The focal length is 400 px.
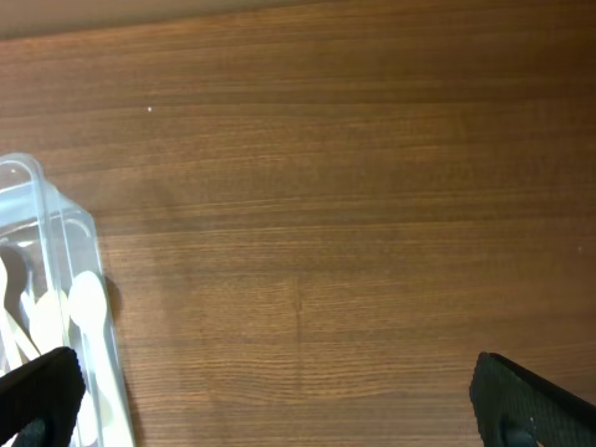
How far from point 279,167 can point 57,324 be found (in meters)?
0.240

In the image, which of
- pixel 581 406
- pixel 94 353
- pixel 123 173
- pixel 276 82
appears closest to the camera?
pixel 581 406

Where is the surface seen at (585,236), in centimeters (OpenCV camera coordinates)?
(24.8, 1.1, 36.0)

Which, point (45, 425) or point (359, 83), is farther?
point (359, 83)

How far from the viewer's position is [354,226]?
1.186 feet

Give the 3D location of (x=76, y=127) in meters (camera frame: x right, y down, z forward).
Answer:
(-0.221, -0.096, 0.387)

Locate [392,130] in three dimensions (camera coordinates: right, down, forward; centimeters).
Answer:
(9.0, -8.8, 38.7)

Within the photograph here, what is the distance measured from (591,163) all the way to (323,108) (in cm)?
24.9

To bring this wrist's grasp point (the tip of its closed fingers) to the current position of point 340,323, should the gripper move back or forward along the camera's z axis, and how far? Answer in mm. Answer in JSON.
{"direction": "forward", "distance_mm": 245}

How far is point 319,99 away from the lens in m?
0.395

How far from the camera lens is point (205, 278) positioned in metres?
0.349

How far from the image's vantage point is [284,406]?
322 millimetres

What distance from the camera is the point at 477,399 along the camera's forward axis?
0.095 metres

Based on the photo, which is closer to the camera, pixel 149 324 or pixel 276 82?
pixel 149 324

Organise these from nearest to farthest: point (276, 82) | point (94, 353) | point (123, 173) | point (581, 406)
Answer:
point (581, 406) → point (94, 353) → point (123, 173) → point (276, 82)

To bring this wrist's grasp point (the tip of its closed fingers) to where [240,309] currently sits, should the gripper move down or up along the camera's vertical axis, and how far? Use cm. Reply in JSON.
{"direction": "down", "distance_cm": 3.9}

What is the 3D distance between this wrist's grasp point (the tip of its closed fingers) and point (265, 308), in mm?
252

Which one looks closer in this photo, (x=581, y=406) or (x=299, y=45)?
(x=581, y=406)

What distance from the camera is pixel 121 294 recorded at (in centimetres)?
34.4

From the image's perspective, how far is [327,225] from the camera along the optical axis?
0.362 m

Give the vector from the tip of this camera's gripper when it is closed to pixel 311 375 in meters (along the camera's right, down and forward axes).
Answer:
(0.016, 0.089, 0.234)

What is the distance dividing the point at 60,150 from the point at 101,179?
55mm

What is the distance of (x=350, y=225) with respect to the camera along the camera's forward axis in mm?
362

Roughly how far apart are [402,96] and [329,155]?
0.096 meters

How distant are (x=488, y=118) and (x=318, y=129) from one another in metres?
0.161

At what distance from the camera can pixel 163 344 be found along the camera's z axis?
1.095 feet

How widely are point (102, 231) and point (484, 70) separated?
1.308ft
